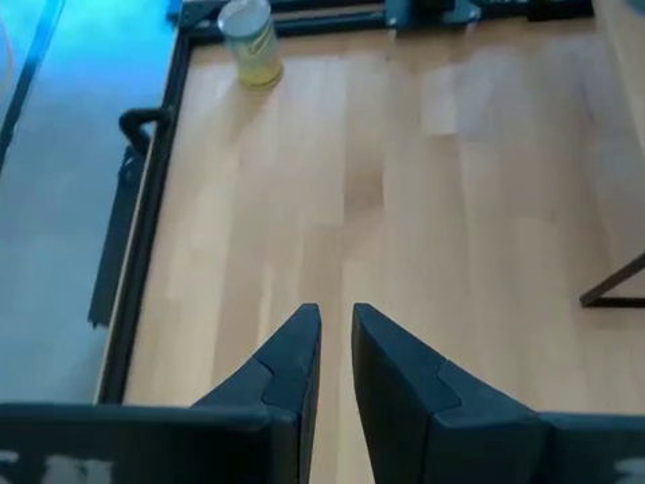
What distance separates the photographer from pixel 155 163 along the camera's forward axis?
580 mm

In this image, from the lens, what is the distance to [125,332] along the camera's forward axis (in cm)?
48.6

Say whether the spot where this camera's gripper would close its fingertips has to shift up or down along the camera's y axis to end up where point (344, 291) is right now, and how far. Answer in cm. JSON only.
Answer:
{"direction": "down", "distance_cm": 3.5}

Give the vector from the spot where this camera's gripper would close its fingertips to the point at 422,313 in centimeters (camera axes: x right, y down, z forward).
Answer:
(10.4, 5.7, 36.6)

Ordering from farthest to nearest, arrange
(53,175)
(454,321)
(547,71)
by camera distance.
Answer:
(53,175) > (547,71) > (454,321)

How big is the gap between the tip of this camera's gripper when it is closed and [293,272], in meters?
0.40

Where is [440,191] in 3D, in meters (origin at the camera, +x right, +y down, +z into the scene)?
(0.140, -0.060, 0.532)

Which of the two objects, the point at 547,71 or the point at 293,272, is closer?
the point at 293,272

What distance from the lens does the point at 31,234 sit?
5.079ft

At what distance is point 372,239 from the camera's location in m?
0.52

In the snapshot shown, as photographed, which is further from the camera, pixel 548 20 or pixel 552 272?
pixel 548 20

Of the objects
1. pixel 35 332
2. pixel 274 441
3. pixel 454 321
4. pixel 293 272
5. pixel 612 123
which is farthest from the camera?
pixel 35 332

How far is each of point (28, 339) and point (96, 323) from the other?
2.344 ft

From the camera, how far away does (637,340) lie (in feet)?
1.46

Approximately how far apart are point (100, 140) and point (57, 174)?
21.4cm

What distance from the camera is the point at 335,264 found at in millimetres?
508

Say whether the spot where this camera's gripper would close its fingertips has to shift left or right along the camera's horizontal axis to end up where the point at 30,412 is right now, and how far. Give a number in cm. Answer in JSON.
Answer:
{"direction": "left", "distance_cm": 2.7}

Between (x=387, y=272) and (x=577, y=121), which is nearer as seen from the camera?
(x=387, y=272)

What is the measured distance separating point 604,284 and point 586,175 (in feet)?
0.53

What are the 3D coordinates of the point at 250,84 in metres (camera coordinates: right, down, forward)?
(-0.104, -0.227, 0.620)

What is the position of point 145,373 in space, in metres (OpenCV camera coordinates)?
(-0.200, 0.148, 0.476)

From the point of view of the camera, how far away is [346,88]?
610mm

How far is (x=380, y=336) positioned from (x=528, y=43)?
65.5 cm

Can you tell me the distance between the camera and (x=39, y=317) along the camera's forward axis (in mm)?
1406

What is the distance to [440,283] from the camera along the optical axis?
487mm

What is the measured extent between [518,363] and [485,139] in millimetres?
272

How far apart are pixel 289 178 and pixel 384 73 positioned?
20.7cm
